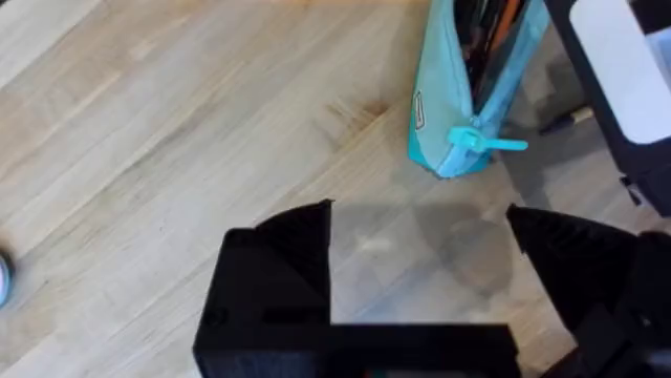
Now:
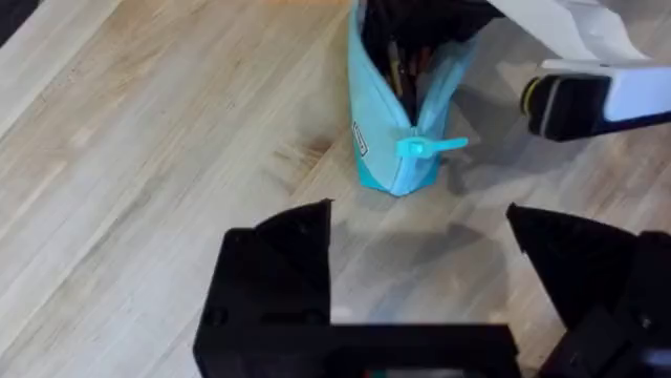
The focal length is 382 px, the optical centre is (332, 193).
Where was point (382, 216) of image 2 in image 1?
[422, 192]
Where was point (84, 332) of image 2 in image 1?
[116, 239]
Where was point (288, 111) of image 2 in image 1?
[350, 66]
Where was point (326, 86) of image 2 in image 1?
[394, 47]
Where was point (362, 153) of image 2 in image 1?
[417, 126]
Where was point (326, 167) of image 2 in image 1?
[377, 131]
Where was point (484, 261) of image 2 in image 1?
[515, 259]
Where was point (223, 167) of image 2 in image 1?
[274, 110]
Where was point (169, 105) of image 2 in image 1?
[231, 35]
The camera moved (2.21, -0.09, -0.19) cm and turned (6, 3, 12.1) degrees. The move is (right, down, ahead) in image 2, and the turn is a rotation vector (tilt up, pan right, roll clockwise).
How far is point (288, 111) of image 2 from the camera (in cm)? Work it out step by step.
Match in image 1: (350, 66)
Lens distortion: small
Corrected for the turn = (350, 66) rotated by (-6, -3, -12.1) degrees = (308, 110)
Disparity in x = 308 − 288 = 20 px
Pixels from centre = 308 − 332 = -24 px
Depth = (focal length × move right − pixels from centre × move ahead) / disparity = (382 × 2.21 − (-24) × (-0.19)) / 20 = (844.22 − 4.56) / 20 = 839.66 / 20 = 42.0 cm
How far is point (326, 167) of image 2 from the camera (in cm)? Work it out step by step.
Match in image 1: (377, 131)
Lens distortion: small
Corrected for the turn = (377, 131) rotated by (-6, -3, -12.1) degrees = (347, 166)
Disparity in x = 347 − 326 = 21 px
Pixels from centre = 347 − 332 = 15 px
Depth = (focal length × move right − pixels from centre × move ahead) / disparity = (382 × 2.21 − 15 × (-0.19)) / 21 = (844.22 − (-2.85)) / 21 = 847.07 / 21 = 40.3 cm
